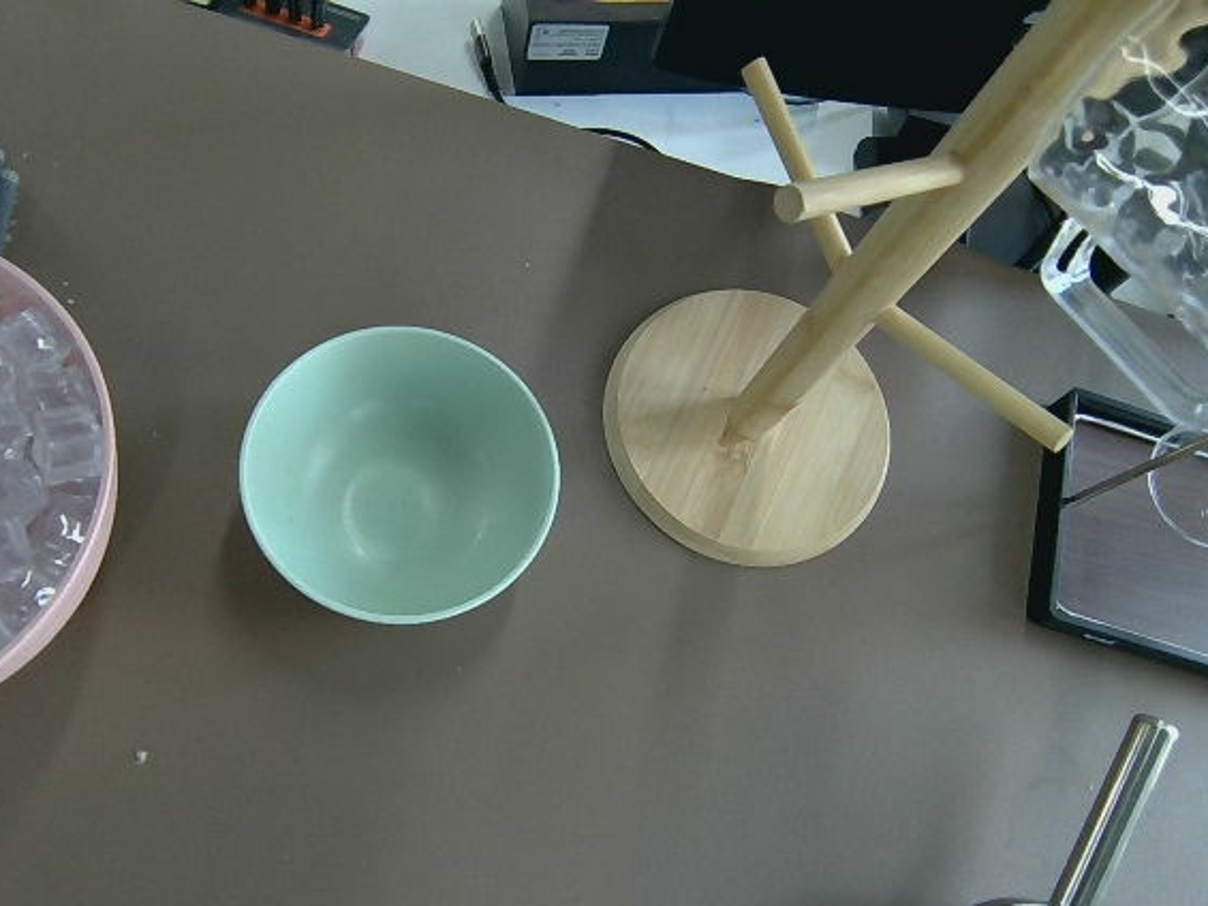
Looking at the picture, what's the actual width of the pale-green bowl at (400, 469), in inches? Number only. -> 5.2
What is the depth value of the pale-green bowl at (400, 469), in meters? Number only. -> 0.467
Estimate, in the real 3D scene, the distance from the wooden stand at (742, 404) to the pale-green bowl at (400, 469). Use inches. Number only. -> 6.6
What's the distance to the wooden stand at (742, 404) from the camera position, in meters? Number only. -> 0.477
